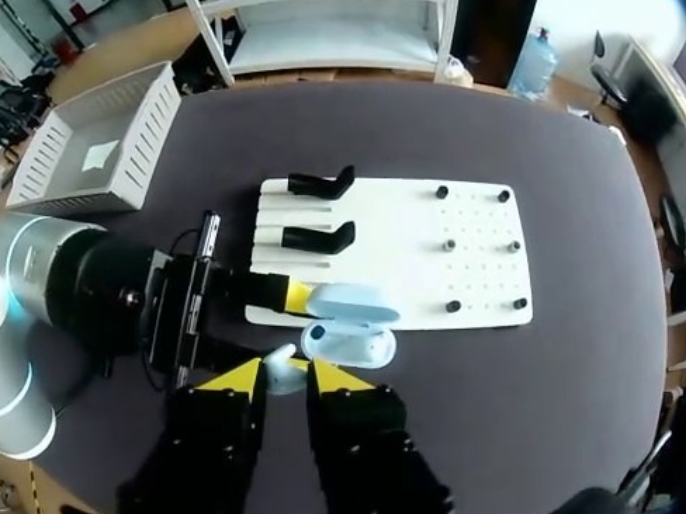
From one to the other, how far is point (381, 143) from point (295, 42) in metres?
1.431

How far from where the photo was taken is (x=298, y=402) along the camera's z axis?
25.5 centimetres

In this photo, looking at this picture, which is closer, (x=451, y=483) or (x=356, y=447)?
(x=356, y=447)

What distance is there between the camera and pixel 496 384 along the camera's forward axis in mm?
255

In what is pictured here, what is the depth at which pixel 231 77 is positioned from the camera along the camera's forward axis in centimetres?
131.5

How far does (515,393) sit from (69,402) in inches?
21.60

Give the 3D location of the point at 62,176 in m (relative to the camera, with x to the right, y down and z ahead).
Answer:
(-0.527, -0.160, 0.362)

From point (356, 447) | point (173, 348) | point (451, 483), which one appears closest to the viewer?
point (356, 447)

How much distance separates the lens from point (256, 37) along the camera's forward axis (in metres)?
1.346

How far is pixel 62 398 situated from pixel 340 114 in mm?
559

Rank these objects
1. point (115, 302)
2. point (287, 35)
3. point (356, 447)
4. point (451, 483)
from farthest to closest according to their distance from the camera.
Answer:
point (287, 35) > point (451, 483) > point (115, 302) > point (356, 447)

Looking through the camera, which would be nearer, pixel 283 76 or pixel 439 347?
pixel 439 347

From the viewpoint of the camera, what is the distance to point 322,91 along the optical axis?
378 mm

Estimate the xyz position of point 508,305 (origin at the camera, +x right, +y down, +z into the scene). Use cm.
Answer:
(17.3, 4.9, 27.2)

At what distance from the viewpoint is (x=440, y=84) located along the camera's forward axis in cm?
38.0

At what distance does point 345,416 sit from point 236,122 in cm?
39.9

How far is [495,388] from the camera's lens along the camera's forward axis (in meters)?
0.253

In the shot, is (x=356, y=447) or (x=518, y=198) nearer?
(x=356, y=447)

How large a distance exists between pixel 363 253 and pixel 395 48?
58.45 inches

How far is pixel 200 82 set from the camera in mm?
1279

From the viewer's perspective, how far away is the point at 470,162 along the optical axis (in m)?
0.333

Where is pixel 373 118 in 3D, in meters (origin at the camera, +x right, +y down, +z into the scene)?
(0.044, -0.179, 0.357)

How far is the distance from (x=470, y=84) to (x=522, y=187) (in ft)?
4.322
